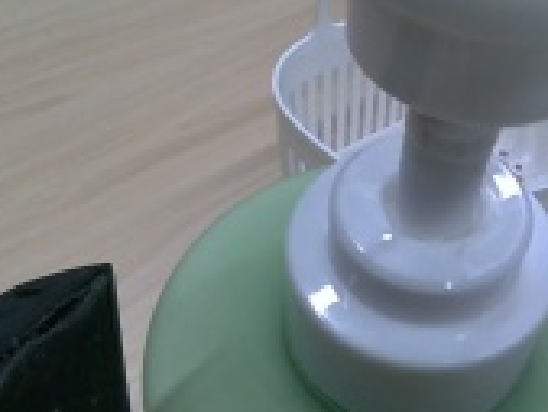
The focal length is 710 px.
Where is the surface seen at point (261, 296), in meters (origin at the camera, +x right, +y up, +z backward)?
(-0.002, -0.014, -0.111)

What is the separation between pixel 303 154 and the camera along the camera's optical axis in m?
0.269

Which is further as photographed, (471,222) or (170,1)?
(170,1)

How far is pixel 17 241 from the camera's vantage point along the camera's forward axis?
354 mm

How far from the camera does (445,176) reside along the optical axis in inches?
2.42

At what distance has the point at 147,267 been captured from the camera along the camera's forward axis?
341 mm

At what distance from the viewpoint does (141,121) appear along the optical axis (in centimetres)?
40.3

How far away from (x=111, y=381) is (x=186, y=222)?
0.260 meters

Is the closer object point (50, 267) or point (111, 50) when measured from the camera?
point (50, 267)

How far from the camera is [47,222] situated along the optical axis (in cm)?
36.1

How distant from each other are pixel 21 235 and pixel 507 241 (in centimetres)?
31.3

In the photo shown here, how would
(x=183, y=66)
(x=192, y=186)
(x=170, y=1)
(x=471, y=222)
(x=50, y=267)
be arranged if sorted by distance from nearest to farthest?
1. (x=471, y=222)
2. (x=50, y=267)
3. (x=192, y=186)
4. (x=183, y=66)
5. (x=170, y=1)

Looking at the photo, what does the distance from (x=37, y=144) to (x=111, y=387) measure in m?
0.316

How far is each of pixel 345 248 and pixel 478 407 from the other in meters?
0.030

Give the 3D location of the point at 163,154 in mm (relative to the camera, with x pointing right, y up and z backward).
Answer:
(-55, 26, -387)

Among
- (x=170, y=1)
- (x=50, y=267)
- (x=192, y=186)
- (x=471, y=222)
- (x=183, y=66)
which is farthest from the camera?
(x=170, y=1)

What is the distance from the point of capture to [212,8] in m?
0.468

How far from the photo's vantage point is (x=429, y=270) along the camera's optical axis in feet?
0.251

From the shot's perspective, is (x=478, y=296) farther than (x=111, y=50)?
No

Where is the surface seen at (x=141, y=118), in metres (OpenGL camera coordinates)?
(-0.069, 0.047, -0.405)

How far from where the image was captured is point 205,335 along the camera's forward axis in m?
0.108

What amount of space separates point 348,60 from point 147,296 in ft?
0.453

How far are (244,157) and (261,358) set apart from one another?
284 mm
